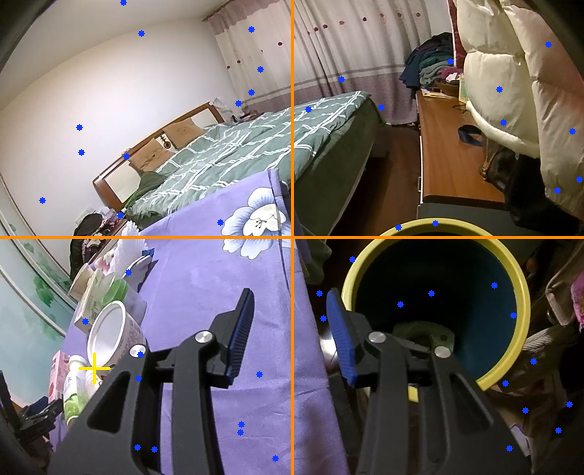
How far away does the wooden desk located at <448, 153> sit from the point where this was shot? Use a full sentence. The wooden desk located at <448, 153> has a depth from the camera of 574 mm.
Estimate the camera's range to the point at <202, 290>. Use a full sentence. In this image, the depth of the point at <202, 290> is roughly 258 mm.
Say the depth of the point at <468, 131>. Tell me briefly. The depth of the point at <468, 131> is 582 mm.
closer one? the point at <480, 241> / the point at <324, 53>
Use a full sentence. Checking the point at <480, 241> against the point at <324, 53>, the one with less depth is the point at <480, 241>.
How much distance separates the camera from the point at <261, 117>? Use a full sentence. The distance between the lens and the point at <261, 117> is 2107 mm.
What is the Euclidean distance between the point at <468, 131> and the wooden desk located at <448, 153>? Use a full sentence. Measured in 3D, the distance from the point at <468, 131> to the wooden desk located at <448, 153> is 200 mm.
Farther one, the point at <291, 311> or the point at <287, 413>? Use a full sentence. Between the point at <291, 311> and the point at <287, 413>, the object deeper in the scene is the point at <291, 311>.
